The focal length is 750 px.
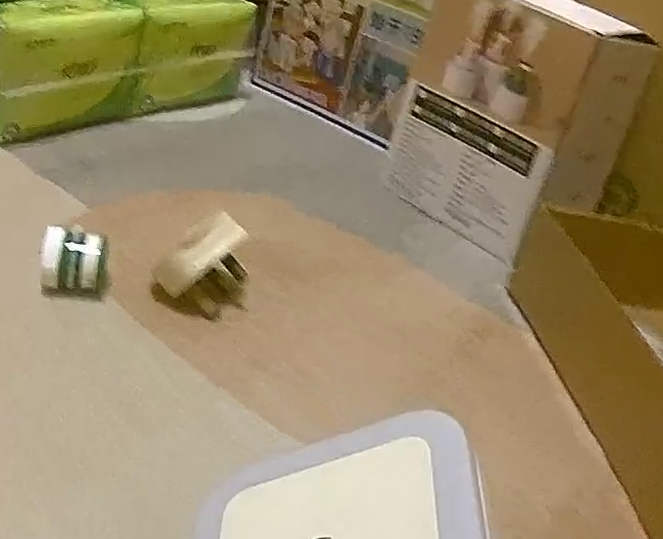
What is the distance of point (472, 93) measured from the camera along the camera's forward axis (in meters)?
0.516

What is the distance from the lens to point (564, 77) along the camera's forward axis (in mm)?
468

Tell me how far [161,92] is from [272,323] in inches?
11.72

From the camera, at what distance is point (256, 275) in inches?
17.16

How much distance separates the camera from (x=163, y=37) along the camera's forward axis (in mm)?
582

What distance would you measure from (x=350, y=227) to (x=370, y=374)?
16.1cm

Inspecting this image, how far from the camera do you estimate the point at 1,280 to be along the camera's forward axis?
373mm

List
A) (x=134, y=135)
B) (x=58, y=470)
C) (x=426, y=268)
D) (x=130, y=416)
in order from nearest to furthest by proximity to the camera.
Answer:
1. (x=58, y=470)
2. (x=130, y=416)
3. (x=426, y=268)
4. (x=134, y=135)

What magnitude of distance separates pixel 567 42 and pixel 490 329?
196mm

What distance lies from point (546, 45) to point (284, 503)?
0.412m

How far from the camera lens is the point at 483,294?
1.584 feet

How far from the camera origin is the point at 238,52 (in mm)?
658

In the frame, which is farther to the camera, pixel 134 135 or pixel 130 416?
pixel 134 135

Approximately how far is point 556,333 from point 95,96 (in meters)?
0.379

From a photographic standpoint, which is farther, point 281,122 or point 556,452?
point 281,122

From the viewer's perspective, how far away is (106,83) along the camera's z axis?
1.821ft

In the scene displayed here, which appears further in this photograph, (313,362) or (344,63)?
(344,63)

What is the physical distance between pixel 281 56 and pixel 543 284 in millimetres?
385

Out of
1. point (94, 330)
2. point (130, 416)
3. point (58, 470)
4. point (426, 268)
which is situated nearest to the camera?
point (58, 470)

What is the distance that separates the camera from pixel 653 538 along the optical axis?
0.316 metres

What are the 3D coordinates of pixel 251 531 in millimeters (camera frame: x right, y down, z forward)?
(-16, 50, 138)

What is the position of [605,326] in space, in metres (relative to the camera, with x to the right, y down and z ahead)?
(0.145, 0.027, 0.380)

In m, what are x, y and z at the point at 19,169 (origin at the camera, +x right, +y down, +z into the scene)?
(-0.211, -0.074, 0.482)
